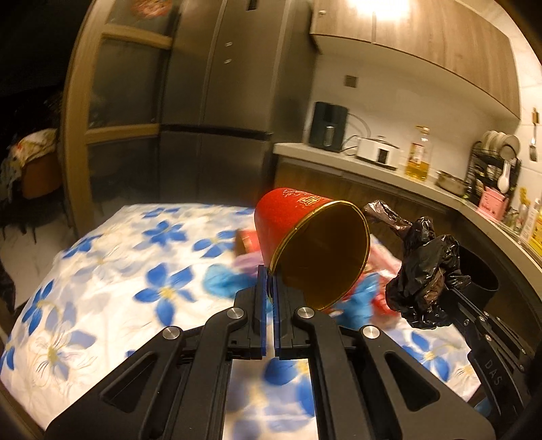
### How far into the scene is the red paper cup near (x=312, y=244), counting from the camera? Answer in a sentence.
That's 6.1 in.

### In three-dimensional space, how far apart are the surface at (x=356, y=335) and the red paper cup near (x=312, y=244)? Answer in a sentence.
They're about 3.6 in apart.

### Report the depth value at the surface at (x=263, y=71). Answer in a sentence.
I'd say 29.2 in.

### What's the camera depth reading for the surface at (x=212, y=357)? Tell me briefly.
Roughly 2.1 in.

### What distance separates the surface at (x=228, y=211) from the camera? Tell me briefly.
Roughly 21.4 in from the viewpoint.

